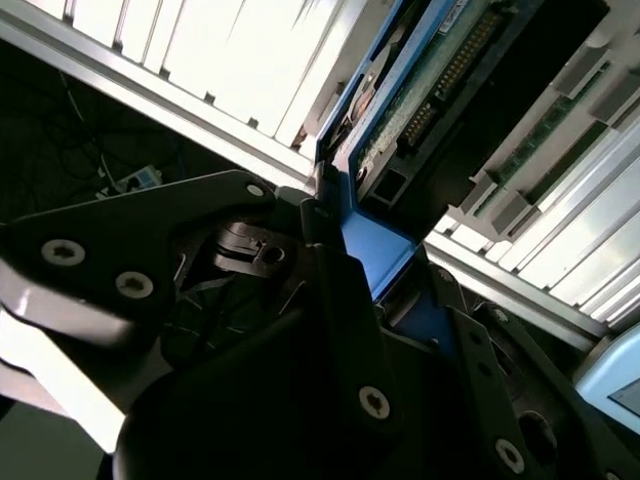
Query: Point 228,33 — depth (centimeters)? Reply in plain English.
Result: I'd say 30.2 cm.
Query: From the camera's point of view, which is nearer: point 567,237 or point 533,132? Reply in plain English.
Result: Point 533,132 is in front.
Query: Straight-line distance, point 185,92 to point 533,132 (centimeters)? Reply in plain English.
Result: Roughly 27.7 cm in a straight line.
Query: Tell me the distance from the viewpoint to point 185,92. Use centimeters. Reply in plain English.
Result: It's roughly 32.7 cm from the lens.
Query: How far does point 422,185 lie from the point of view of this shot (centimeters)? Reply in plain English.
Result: Depth: 11.9 cm.
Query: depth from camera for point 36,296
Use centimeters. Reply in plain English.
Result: Close to 6.3 cm.
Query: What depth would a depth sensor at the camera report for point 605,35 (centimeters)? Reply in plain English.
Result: 27.6 cm or so.
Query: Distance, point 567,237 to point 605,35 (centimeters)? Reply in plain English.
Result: Best guess: 16.7 cm.
